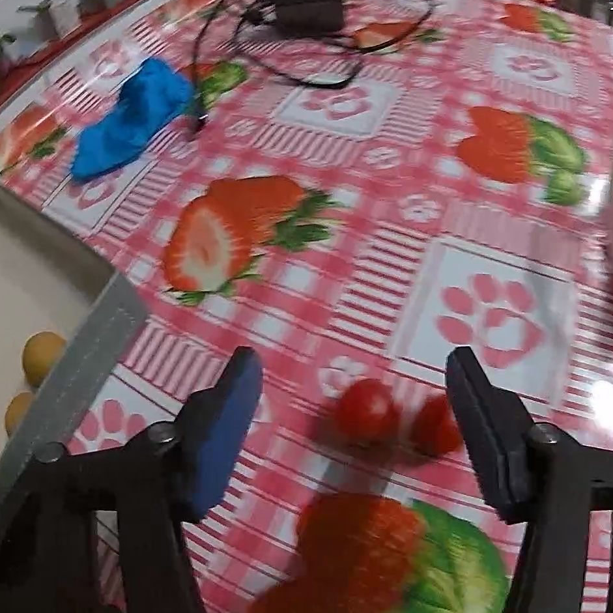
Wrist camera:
Input: More than 50 mm wide: is that true of the red cherry tomato at (365, 412)?
Output: No.
Input: In terms of depth, which comes first from the camera: the red cherry tomato at (365, 412) or the red strawberry-print cloth at (419, 256)?
Output: The red cherry tomato.
